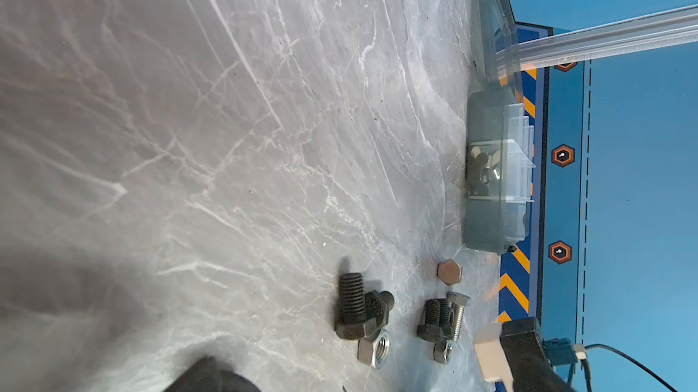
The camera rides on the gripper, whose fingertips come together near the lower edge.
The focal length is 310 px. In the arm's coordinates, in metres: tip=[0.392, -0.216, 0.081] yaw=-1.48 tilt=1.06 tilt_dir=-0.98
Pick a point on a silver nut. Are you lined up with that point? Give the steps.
Silver nut: at (375, 348)
Where the gripper would land if it went straight down: (231, 325)
Offset right in the image ≈ 0.095 m
Offset up in the image ≈ -0.046 m
Image right, in the arm's axes = (cos(yaw), sin(yaw)) = (cos(-1.48), sin(-1.48)) = (0.091, -0.996)
Image up, in the arm's axes = (-sin(yaw), cos(yaw)) = (0.996, 0.091)
Move = offset right × image right + offset up × image up = 0.095 × (0.091, -0.996) + (-0.046) × (0.996, 0.091) = (-0.037, -0.099) m
Goal = tip + move = (0.392, -0.216) + (-0.037, -0.099) = (0.355, -0.315) m
Length of the move = √((-0.037)² + (-0.099)²) = 0.106 m
Lined up (within 0.02 m)? 0.106 ≥ 0.02, so no
